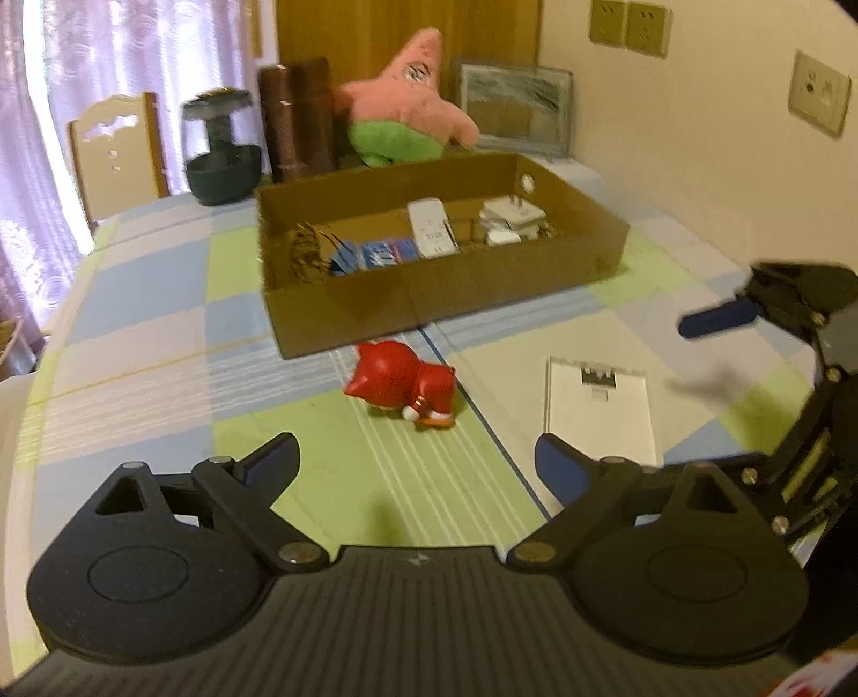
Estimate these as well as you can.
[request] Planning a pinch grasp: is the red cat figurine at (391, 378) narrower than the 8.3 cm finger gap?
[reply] Yes.
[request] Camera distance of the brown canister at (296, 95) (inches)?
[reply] About 18.0 in.
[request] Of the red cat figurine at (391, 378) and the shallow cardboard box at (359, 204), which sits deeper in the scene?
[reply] The shallow cardboard box.
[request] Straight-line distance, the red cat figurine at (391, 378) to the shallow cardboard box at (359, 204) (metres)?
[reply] About 0.284 m.
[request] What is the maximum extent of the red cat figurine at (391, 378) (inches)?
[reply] About 2.5 in.
